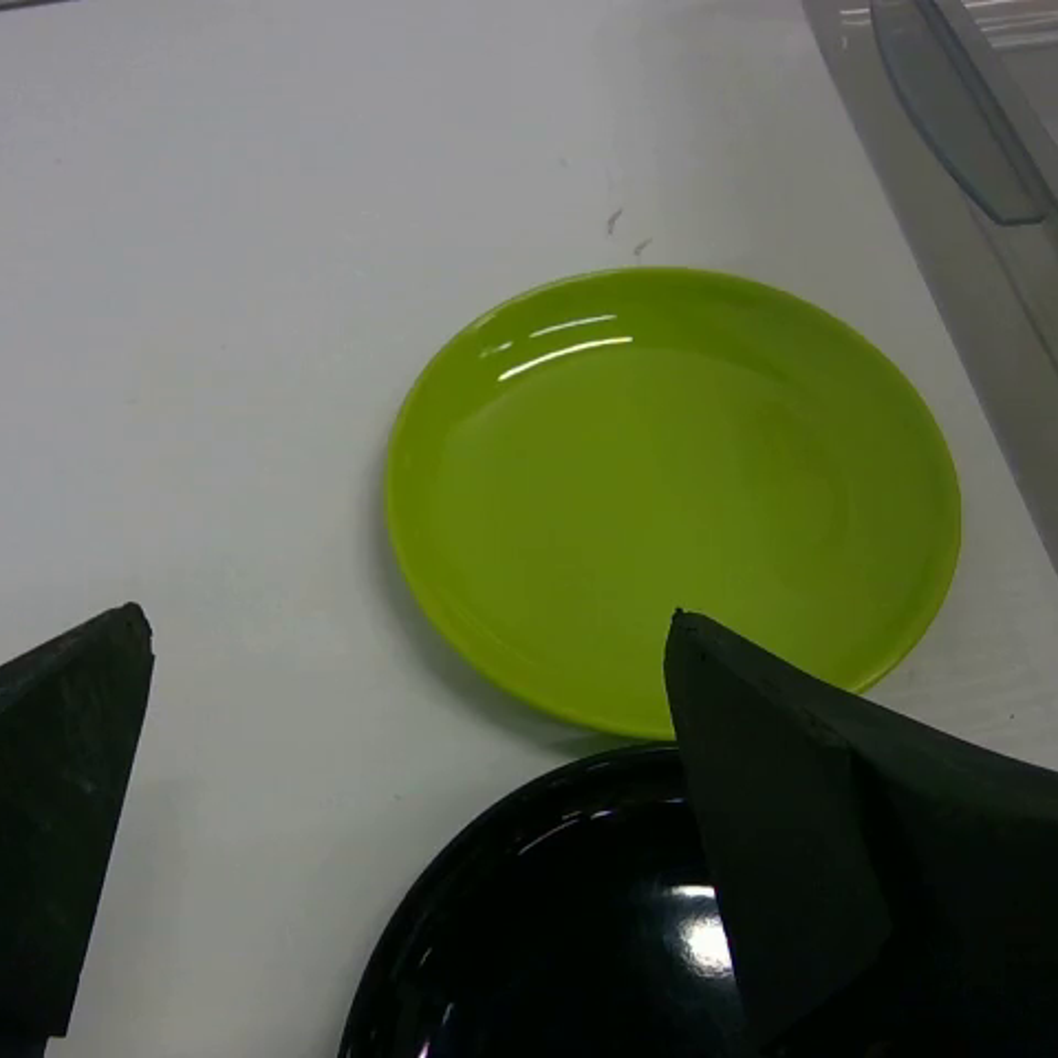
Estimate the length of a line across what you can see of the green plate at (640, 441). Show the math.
Actual size ≈ 15.0 cm
Edge pixels: (400, 564), (936, 427)
Size in the image = √((936 − 400)² + (564 − 427)²) = 553 px
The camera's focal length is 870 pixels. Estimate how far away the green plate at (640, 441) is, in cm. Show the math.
Depth = focal length × actual size / size in the image = 870 × 15.0 / 553 = 23.6 cm
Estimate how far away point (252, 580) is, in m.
0.25
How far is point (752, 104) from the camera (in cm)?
33.9
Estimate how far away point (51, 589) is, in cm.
25.3
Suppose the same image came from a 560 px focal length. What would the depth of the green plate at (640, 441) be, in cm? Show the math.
Depth = focal length × actual size / size in the image = 560 × 15.0 / 553 = 15.2 cm
